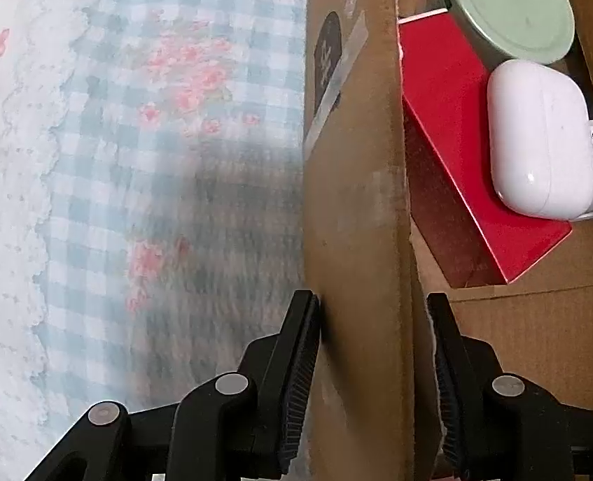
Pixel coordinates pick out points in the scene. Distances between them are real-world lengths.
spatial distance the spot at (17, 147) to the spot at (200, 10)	0.107 meters.
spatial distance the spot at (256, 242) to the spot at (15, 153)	0.120 meters.
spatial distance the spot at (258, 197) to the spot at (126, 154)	0.062 meters.
